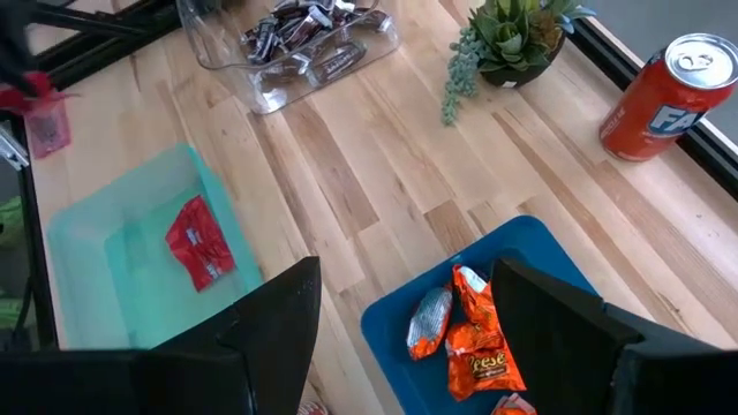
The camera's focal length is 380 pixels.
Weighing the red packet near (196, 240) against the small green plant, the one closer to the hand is the small green plant.
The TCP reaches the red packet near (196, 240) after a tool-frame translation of 22.6 cm to the left, 13.6 cm down and 30.5 cm forward.
